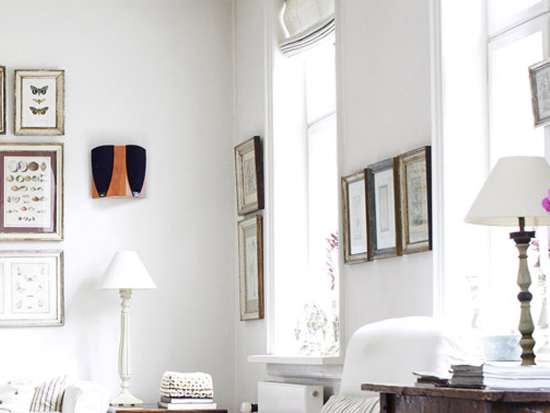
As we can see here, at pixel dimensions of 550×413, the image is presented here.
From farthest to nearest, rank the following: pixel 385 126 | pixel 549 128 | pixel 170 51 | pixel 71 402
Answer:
pixel 170 51
pixel 71 402
pixel 385 126
pixel 549 128

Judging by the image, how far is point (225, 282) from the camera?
7.17m

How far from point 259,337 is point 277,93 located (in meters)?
1.35

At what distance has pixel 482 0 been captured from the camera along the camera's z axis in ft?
15.1

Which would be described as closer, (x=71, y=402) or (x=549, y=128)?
(x=549, y=128)

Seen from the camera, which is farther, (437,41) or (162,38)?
(162,38)

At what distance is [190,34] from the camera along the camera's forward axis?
726cm

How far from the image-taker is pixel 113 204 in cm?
707

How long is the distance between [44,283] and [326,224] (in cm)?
180

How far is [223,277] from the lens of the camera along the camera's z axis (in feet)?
23.5

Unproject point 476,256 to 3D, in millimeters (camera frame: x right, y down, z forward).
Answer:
(758, 188, 4521)

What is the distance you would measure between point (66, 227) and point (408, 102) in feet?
9.26

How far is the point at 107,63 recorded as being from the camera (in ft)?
23.5

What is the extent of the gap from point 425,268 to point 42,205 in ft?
9.83

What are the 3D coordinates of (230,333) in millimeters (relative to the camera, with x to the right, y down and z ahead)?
(-266, 761, 7143)

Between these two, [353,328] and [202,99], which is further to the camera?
[202,99]

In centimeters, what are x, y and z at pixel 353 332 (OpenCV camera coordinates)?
(36, 58, 547)

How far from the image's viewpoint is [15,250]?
6.93 metres

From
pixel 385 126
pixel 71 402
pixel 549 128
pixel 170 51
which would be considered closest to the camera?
pixel 549 128

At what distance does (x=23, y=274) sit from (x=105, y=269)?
49 centimetres

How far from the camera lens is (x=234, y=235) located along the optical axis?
7.16m

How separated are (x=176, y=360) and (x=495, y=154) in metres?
3.11

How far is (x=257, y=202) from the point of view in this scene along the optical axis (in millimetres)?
6644
